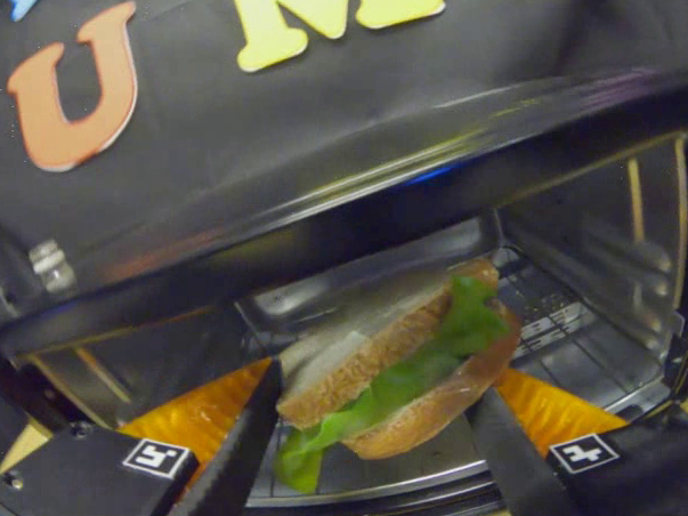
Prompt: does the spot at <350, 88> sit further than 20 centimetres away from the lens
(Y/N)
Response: Y.

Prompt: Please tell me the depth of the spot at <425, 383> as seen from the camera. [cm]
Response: 11.4 centimetres.

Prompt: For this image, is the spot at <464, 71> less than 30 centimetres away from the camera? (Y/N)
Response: N.

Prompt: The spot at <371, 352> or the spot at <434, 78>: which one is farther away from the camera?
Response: The spot at <434, 78>.

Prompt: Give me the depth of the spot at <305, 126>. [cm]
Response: 50.2 centimetres.

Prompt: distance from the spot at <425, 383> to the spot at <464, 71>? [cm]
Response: 52.7 centimetres.

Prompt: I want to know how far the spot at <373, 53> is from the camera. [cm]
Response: 45.8 centimetres.

